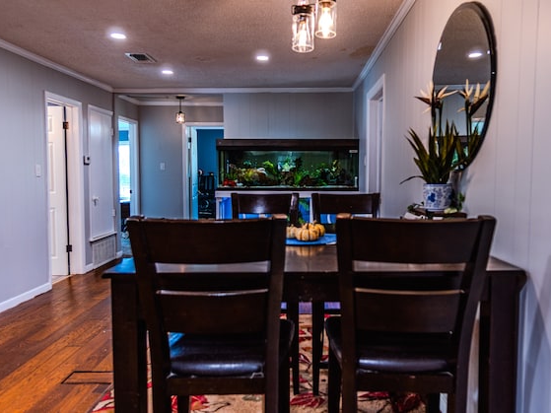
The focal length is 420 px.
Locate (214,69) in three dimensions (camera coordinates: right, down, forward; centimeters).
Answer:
(-66, -147, 449)

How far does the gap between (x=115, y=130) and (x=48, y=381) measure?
4.17 metres

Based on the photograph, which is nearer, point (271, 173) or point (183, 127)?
point (271, 173)

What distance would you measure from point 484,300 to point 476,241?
322 millimetres

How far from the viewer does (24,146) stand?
152 inches

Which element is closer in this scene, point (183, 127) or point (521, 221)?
point (521, 221)

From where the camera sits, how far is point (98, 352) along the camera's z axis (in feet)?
8.78

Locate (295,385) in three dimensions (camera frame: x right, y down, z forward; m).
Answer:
(0.10, 0.92, 2.15)

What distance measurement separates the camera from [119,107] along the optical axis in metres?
6.11

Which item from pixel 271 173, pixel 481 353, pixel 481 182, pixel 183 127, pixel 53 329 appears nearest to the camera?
pixel 481 353

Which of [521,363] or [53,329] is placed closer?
[521,363]

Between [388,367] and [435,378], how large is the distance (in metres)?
0.13

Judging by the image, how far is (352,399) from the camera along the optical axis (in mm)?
1167

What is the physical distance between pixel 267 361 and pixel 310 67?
3.71m

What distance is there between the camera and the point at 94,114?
204 inches

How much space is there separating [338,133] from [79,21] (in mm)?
3399

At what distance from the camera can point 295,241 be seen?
173 centimetres

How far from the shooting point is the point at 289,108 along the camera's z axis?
18.1 feet

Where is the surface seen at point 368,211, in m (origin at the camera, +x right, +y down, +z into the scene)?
(0.57, 0.03, 2.57)

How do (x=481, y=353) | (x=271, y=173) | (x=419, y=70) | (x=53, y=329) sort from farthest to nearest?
1. (x=271, y=173)
2. (x=53, y=329)
3. (x=419, y=70)
4. (x=481, y=353)

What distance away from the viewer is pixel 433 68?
2.26 metres

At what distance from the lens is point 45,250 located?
4197 millimetres

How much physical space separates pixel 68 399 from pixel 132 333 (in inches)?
46.4
